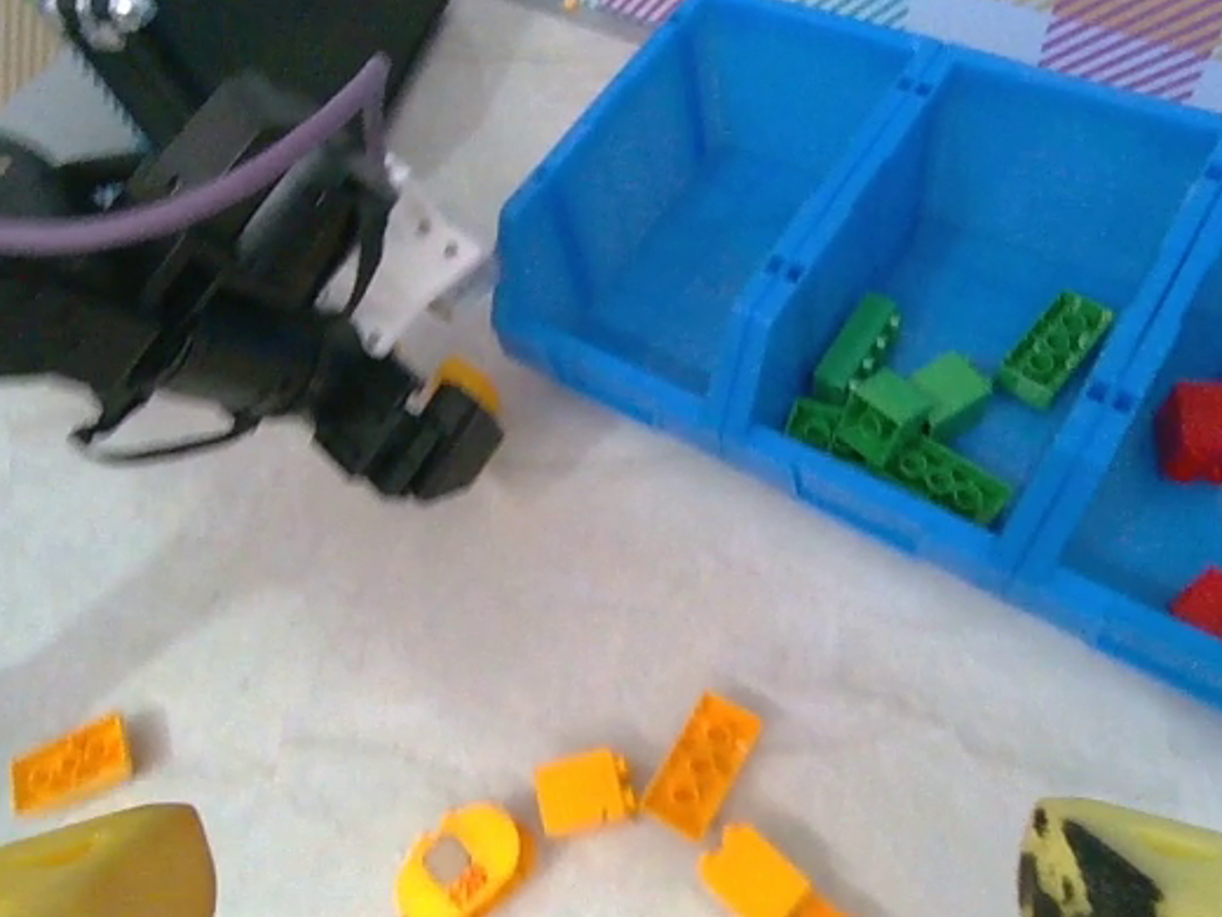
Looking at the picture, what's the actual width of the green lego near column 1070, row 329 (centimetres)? 3.2 cm
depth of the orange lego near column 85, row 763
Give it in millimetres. 488 mm
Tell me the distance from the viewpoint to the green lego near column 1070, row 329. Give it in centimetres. 49.9 cm
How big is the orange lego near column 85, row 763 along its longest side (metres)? 0.065 m
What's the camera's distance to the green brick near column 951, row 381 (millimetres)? 481 mm
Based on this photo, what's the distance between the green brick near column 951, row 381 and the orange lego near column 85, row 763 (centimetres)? 50.1 cm
